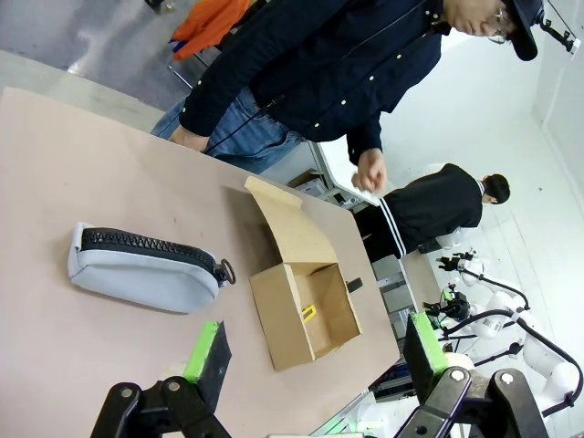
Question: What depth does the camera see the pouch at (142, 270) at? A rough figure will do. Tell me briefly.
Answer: Close to 363 mm.

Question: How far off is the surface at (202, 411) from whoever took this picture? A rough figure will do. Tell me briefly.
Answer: Close to 84 mm.

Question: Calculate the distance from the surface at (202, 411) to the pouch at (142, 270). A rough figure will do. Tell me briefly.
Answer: 318 mm or so.

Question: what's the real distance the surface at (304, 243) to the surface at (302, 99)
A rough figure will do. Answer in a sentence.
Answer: The distance is about 320 mm.

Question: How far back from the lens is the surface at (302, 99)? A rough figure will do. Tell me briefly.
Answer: 710 mm from the camera.

